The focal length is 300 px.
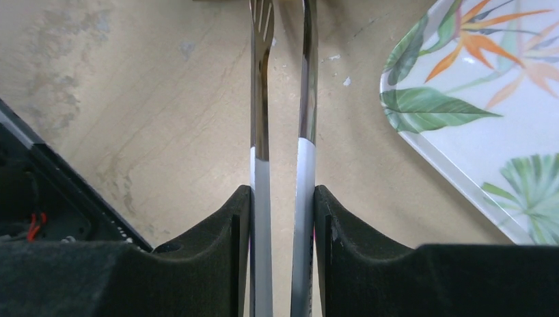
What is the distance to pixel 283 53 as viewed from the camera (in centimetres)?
24.3

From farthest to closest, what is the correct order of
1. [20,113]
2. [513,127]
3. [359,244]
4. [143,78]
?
[20,113] > [143,78] > [513,127] > [359,244]

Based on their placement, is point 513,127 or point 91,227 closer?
point 513,127

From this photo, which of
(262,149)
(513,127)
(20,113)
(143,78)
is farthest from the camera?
(20,113)

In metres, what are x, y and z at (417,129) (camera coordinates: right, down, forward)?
(0.098, -0.021, 0.207)

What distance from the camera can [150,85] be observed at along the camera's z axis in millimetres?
288

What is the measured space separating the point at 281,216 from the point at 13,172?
0.962ft

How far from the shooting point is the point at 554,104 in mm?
179

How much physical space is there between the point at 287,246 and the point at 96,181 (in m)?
0.219

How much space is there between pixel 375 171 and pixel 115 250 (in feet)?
0.681

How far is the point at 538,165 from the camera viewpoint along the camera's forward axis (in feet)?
0.598

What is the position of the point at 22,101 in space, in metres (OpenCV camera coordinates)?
(-0.303, -0.067, 0.351)

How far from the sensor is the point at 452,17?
0.646 feet

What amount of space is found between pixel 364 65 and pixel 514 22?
0.096 metres

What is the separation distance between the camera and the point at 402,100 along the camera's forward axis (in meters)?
0.210

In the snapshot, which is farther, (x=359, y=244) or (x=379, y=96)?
(x=379, y=96)

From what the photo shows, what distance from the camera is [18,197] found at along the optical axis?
307 millimetres

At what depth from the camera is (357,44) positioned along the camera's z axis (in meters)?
0.223

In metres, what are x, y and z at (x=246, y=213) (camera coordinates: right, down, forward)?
(-0.013, 0.022, 0.121)

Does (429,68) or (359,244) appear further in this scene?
(429,68)

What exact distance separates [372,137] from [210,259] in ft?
0.595

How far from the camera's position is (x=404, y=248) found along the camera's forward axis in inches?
2.95

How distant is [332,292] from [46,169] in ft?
1.207
